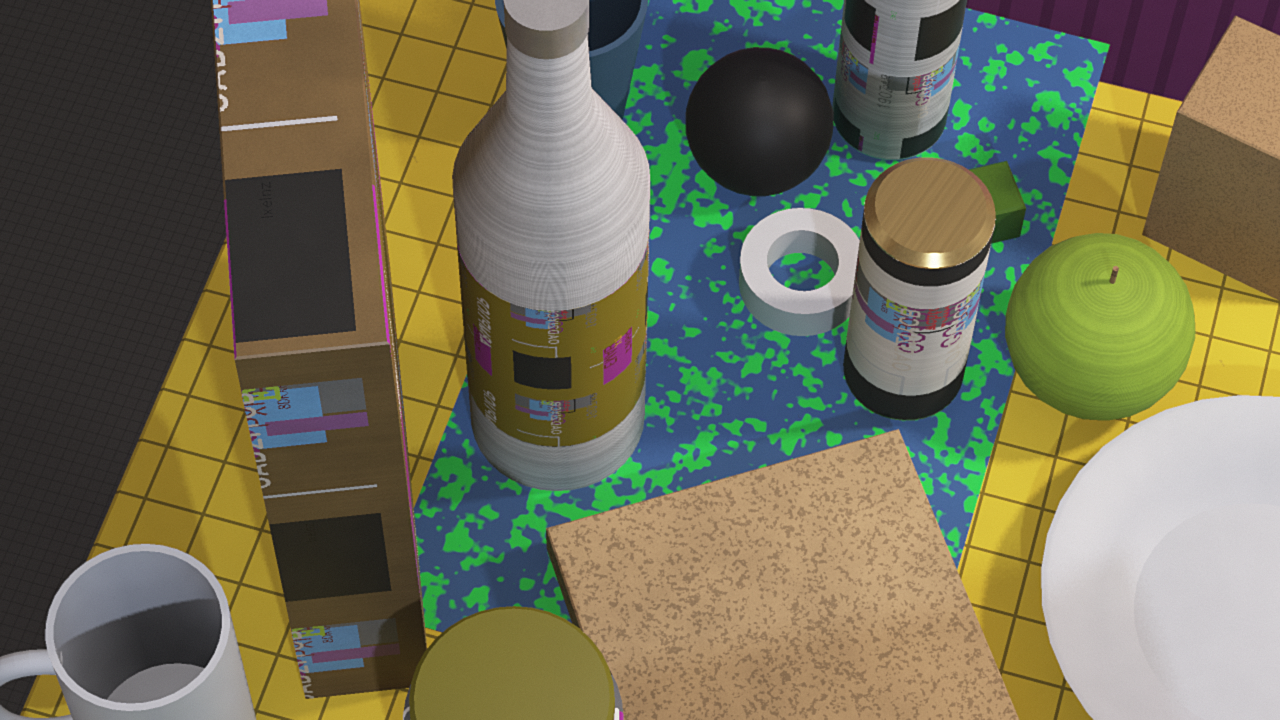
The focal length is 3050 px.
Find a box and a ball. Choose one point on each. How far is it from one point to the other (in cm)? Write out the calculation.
Box: pixel (319, 336), depth ≈ 102.4 cm
Ball: pixel (759, 121), depth ≈ 133.6 cm
Gap across the image ≈ 18.7 cm
Depth gap = 133.6 − 102.4 = 31.2 cm
Straight-line distance = √(gap across the image² + depth gap²) = √(18.7² + 31.2²) = 36.4 cm
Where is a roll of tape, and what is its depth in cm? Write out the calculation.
Position in the image: (788, 302)
Opposite edges: (788, 334), (805, 208)
Size in the image = √((805 − 788)² + (334 − 208)²) = 127 px
True size ≈ 5.9 cm
Distance = focal length × true size / size in the image = 3050 × 5.9 / 127 = 141.7 cm
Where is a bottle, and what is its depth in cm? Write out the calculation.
Position in the image: (553, 262)
Opposite edges: (457, 245), (648, 245)
Size in the image = 648 − 457 = 191 px
True size ≈ 7.4 cm
Distance = focal length × true size / size in the image = 3050 × 7.4 / 191 = 118.2 cm
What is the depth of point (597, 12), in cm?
138.7
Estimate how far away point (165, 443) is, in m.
1.32
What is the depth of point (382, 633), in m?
1.22
